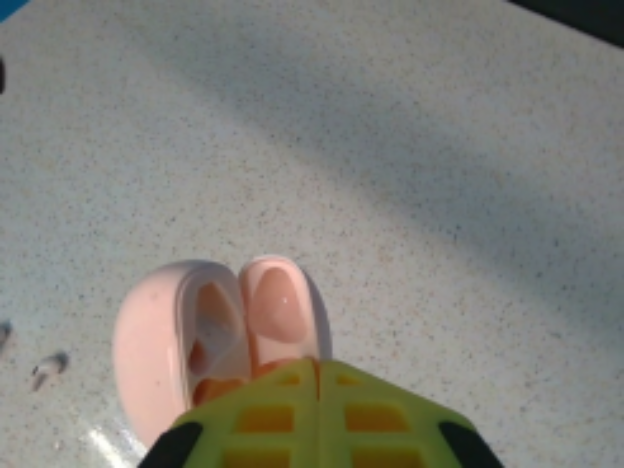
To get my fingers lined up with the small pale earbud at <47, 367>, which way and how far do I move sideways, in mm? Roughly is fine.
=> Measured sideways from the fingers, the position of the small pale earbud at <47, 367> is 220 millimetres to the left.
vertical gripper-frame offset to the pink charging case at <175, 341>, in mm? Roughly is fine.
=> Viewed through the wrist-mounted camera, the pink charging case at <175, 341> is displaced vertically from the gripper's boresight by 19 millimetres up.
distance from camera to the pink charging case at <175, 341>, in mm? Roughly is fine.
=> The camera is separated from the pink charging case at <175, 341> by 78 millimetres.
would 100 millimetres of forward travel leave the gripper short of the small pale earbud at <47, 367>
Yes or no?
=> yes
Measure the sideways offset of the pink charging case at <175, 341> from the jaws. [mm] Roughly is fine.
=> The lateral move that lines the hand up with the pink charging case at <175, 341> is 29 millimetres to the left.
